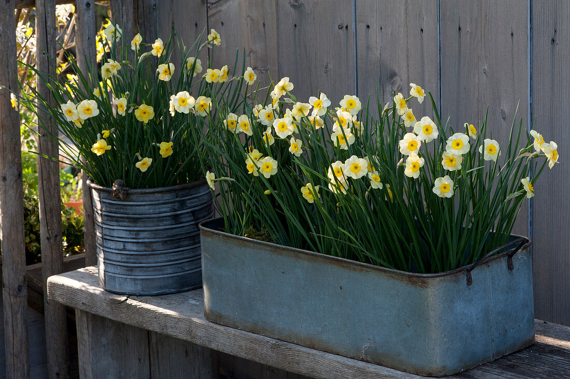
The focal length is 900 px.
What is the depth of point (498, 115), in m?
1.622
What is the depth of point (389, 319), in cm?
131.6
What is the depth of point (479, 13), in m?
1.620
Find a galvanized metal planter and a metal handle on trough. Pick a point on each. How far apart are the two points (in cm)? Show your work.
Galvanized metal planter: pixel (371, 303), depth ≈ 133.4 cm
Metal handle on trough: pixel (494, 252), depth ≈ 134.1 cm
Difference in the image plane ≈ 19.8 cm
Depth difference = 134.1 − 133.4 = 0.7 cm
Straight-line distance = √(difference in the image plane² + depth difference²) = √(19.8² + 0.7²) = 19.8 cm
